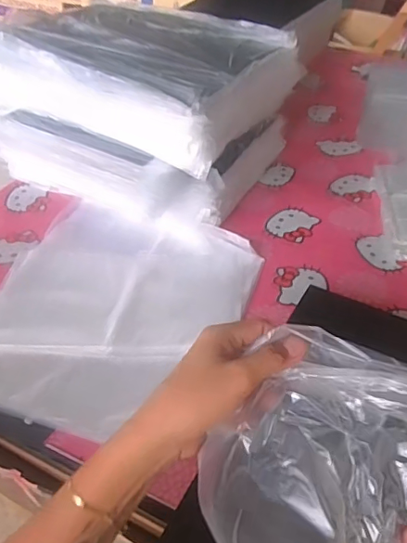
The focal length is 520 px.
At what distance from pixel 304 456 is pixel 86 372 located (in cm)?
34.5

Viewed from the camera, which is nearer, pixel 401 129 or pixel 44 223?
pixel 44 223

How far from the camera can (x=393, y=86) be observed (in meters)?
1.232

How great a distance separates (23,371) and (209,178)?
1.218 ft

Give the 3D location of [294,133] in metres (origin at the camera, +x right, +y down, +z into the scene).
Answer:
(0.182, -0.272, 1.061)

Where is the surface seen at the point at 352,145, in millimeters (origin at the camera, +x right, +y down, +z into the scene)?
(290, -242, 1021)

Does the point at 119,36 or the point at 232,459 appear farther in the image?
the point at 119,36

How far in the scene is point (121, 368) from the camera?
2.033 feet

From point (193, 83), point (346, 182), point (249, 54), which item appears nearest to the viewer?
point (193, 83)

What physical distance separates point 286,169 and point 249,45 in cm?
21.9

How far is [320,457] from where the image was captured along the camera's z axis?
34.1 cm

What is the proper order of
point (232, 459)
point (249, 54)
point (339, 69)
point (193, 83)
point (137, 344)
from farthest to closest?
point (339, 69)
point (249, 54)
point (193, 83)
point (137, 344)
point (232, 459)

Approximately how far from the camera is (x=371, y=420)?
360 mm

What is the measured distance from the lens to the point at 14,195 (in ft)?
3.026

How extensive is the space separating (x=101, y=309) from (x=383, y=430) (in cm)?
42.6

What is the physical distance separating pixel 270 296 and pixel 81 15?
0.587 metres

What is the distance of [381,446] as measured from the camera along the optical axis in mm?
353

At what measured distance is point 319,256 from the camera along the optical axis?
0.771m

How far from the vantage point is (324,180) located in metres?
0.937

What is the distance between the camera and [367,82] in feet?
4.092

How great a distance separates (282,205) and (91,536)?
0.646 metres

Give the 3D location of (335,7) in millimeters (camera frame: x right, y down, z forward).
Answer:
(329, -649, 1349)

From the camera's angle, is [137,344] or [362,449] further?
[137,344]
